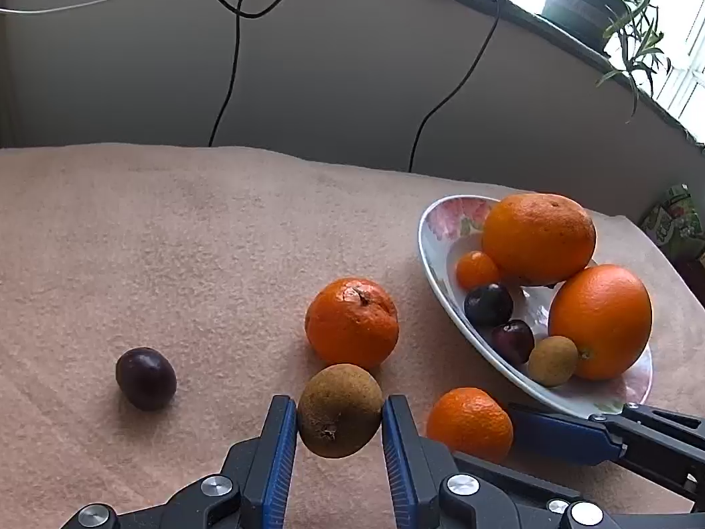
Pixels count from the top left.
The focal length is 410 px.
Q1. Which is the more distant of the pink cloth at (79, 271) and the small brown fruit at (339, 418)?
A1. The pink cloth

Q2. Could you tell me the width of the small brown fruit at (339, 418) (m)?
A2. 0.025 m

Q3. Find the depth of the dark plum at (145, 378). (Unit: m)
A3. 0.136 m

